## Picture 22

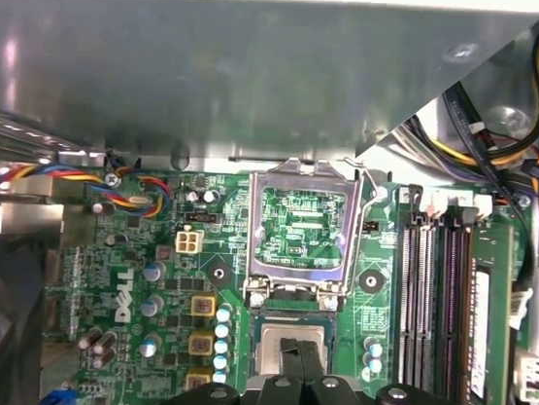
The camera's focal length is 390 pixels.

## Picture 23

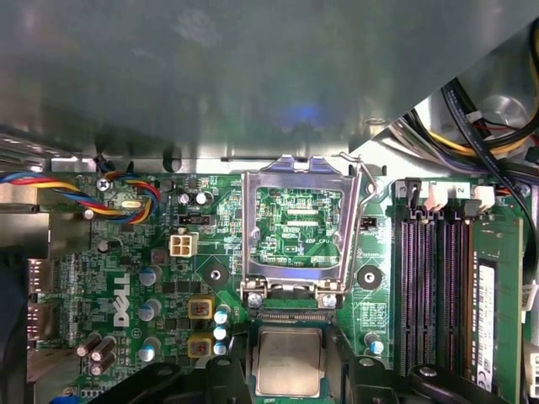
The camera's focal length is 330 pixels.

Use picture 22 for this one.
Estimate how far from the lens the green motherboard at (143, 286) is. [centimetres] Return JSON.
{"value_cm": 19.1}
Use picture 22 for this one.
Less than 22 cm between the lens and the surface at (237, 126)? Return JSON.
{"value": true}
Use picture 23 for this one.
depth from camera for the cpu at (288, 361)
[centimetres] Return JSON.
{"value_cm": 15.3}
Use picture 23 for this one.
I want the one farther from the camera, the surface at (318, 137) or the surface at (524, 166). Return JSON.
{"value": "surface at (524, 166)"}
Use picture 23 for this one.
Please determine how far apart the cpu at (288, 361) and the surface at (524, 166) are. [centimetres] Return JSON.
{"value_cm": 14.4}
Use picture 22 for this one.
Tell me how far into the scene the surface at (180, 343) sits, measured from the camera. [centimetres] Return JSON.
{"value_cm": 19.0}
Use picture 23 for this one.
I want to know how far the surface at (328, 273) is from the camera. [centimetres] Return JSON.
{"value_cm": 15.7}
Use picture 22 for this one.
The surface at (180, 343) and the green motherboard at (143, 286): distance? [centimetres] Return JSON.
{"value_cm": 3.3}
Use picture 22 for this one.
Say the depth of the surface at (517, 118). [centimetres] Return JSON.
{"value_cm": 20.2}
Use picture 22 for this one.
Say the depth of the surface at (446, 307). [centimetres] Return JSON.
{"value_cm": 18.1}
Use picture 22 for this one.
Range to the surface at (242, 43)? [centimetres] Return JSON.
{"value_cm": 6.6}
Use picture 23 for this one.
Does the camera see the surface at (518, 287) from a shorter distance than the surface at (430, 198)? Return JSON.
{"value": true}
